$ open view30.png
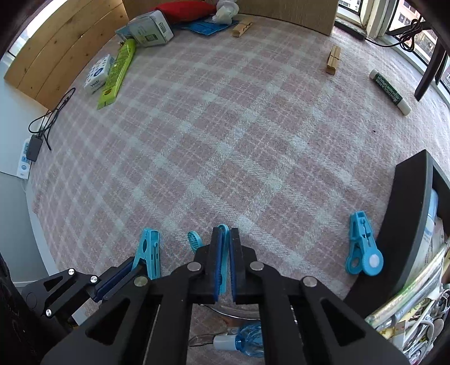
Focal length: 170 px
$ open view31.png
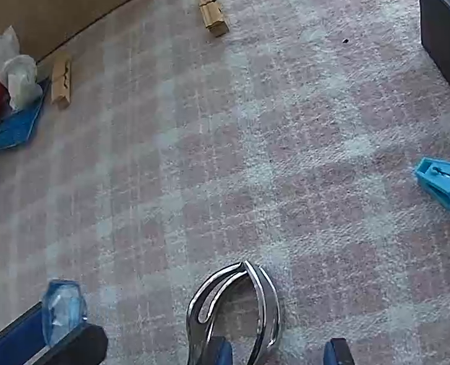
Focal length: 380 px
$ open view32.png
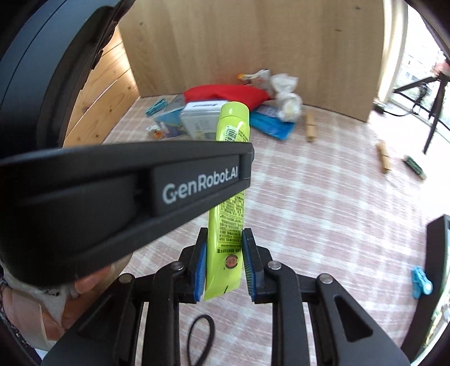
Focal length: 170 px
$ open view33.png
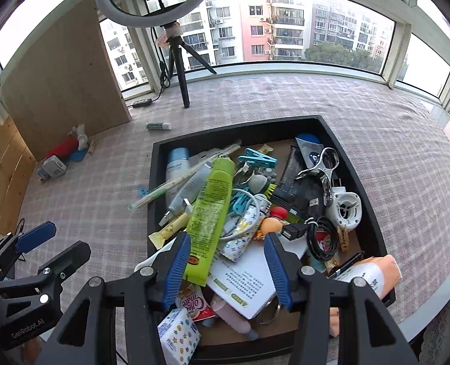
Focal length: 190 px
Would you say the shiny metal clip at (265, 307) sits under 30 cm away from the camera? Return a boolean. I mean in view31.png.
True
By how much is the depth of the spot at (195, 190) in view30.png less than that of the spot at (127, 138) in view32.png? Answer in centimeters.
18.1 cm.
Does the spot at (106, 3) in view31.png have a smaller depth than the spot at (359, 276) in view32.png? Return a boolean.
False
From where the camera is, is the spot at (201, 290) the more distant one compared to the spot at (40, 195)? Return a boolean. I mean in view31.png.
False
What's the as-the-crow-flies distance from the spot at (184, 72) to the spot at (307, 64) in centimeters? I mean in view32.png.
23.4 cm.
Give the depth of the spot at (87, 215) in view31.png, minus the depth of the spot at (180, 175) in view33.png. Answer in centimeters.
-4.9 cm.
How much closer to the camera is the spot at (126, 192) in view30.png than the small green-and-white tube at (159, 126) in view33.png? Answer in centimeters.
23.7 cm.
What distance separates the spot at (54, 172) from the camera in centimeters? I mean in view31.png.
25.5 cm.
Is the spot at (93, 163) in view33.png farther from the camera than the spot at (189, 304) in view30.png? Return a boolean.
True
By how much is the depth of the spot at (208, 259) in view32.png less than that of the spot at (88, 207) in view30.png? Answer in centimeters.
6.9 cm.
